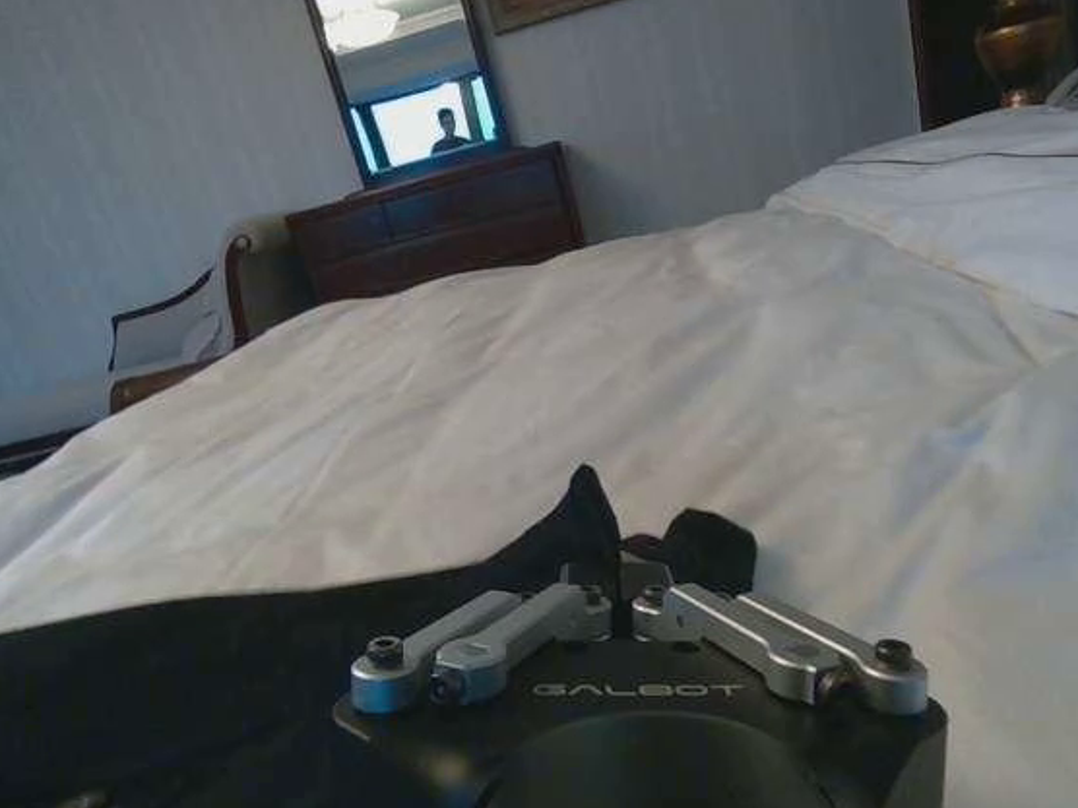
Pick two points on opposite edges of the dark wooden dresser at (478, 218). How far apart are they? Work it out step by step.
Actual size ≈ 113.4 cm
Edges: (306, 268), (573, 192)
Size in pixels = √((573 − 306)² + (268 − 192)²) = 278 px
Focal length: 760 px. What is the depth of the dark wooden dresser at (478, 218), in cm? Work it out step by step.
Depth = focal length × actual size ÷ size in pixels = 760 × 113.4 ÷ 278 = 310.0 cm
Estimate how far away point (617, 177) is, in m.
3.462
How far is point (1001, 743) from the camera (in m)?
0.243
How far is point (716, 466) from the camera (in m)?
0.480
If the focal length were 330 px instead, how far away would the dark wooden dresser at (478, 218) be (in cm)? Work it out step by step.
Depth = focal length × actual size ÷ size in pixels = 330 × 113.4 ÷ 278 = 134.6 cm
